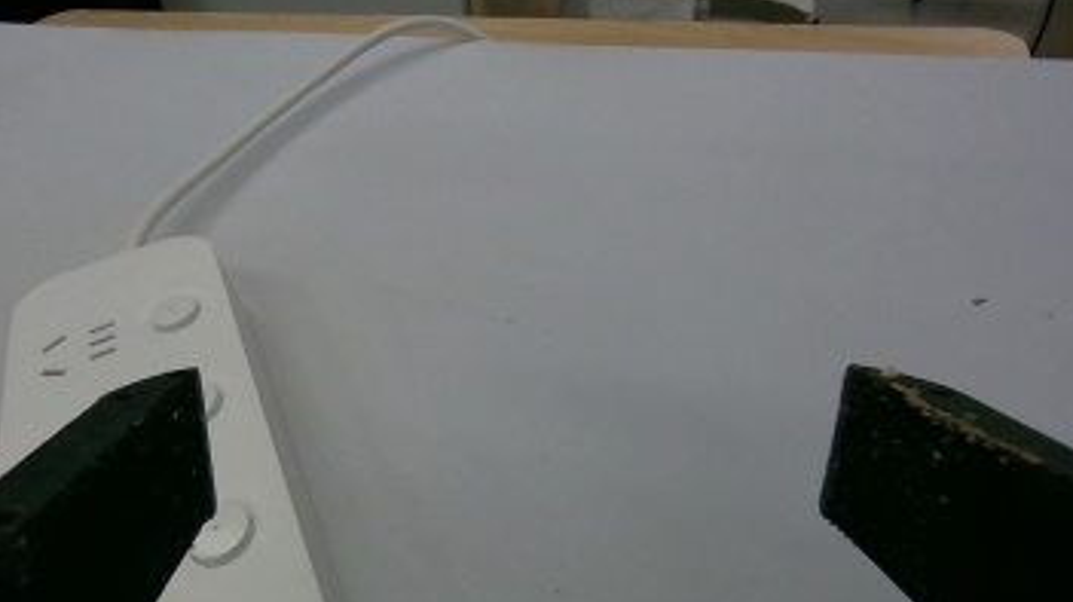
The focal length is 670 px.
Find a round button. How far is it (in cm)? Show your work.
Location: (221, 539)
Endpoints: (204, 564), (246, 508)
Apparent size = √((246 − 204)² + (564 − 508)²) = 70 px
Physical size ≈ 1.4 cm
Distance = focal length × physical size ÷ apparent size = 670 × 1.4 ÷ 70 = 13.4 cm
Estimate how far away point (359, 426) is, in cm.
19.9
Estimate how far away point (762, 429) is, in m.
0.181
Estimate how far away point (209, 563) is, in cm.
13.6
